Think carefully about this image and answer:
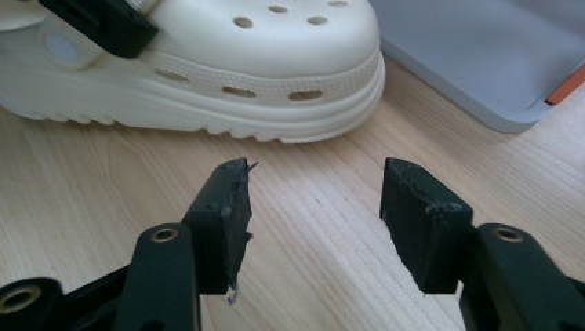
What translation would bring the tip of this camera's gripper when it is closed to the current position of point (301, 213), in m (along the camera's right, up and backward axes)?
(-0.003, -0.022, -0.069)

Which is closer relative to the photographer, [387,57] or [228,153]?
[228,153]

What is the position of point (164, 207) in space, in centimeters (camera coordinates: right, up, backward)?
(-8.0, -2.7, -18.8)

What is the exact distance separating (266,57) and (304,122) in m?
0.05

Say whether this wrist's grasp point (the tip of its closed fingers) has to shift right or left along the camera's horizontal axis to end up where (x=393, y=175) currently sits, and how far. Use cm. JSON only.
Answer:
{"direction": "right", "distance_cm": 2.3}

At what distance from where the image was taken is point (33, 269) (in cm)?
17.5

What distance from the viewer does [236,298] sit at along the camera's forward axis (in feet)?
0.53

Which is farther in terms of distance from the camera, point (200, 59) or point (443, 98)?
point (443, 98)

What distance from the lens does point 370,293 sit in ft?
0.53

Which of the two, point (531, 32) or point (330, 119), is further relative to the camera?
point (531, 32)

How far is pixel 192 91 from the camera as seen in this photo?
17.3 cm

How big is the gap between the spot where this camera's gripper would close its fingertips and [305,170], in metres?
0.08

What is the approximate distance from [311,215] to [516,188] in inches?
5.00

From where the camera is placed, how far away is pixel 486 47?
0.731 ft

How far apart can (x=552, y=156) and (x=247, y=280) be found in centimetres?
20.5

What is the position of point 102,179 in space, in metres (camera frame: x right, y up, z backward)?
(-0.126, -0.010, -0.199)

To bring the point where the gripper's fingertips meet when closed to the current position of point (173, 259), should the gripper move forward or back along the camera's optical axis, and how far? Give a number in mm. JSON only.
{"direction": "back", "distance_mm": 52}

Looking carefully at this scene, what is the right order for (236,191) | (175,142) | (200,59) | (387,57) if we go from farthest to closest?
(387,57) → (175,142) → (200,59) → (236,191)

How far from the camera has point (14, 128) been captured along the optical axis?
0.22 meters

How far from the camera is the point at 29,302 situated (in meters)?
0.05

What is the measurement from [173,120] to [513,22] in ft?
0.87

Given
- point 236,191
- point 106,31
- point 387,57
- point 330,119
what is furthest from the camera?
point 387,57

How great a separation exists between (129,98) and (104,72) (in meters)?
0.02

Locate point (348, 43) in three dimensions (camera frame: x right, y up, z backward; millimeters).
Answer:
(30, 65, -159)

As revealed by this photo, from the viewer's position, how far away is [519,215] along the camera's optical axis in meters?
0.17

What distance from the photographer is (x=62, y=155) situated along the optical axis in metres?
0.21

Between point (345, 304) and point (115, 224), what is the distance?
0.477 ft
